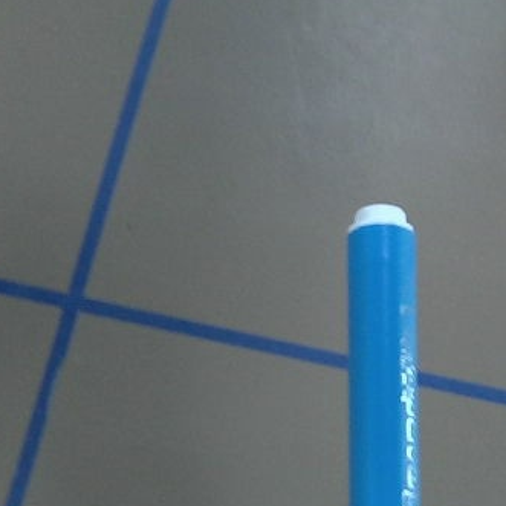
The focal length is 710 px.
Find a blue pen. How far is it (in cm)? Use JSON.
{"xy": [382, 370], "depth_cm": 14.9}
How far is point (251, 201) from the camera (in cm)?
45.3
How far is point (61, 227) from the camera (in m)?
0.441
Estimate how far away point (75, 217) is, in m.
0.442
